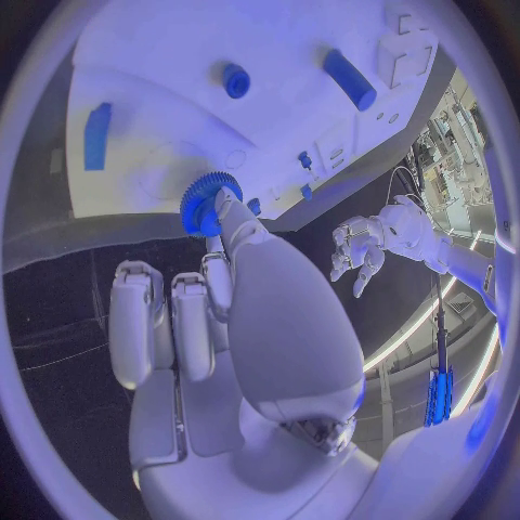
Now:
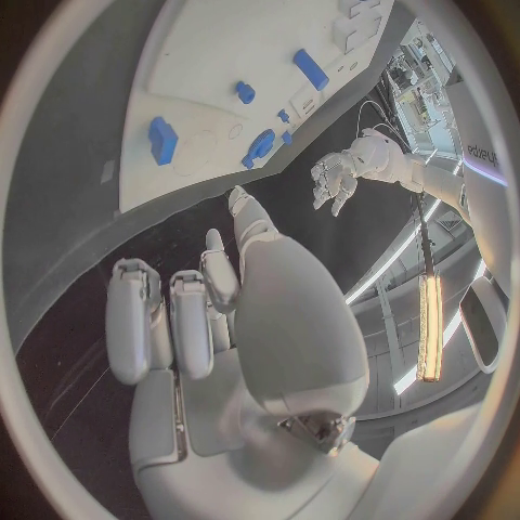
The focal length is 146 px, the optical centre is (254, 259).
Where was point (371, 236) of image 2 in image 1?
[381, 317]
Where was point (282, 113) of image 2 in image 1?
[303, 155]
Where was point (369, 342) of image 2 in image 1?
[362, 426]
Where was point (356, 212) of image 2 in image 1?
[369, 290]
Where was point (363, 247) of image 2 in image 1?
[371, 327]
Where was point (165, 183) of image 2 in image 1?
[132, 200]
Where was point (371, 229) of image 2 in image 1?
[382, 309]
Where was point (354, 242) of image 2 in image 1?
[363, 320]
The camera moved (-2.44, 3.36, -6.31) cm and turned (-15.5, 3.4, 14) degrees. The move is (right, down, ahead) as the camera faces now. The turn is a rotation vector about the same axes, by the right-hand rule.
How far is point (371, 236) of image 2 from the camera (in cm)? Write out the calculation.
Match in image 1: (381, 317)
Lens distortion: too large to triangulate
Depth by eye ≈ 104.1 cm
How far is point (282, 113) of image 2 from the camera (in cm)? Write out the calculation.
Match in image 1: (303, 155)
Lens distortion: too large to triangulate
Depth by eye ≈ 19.8 cm
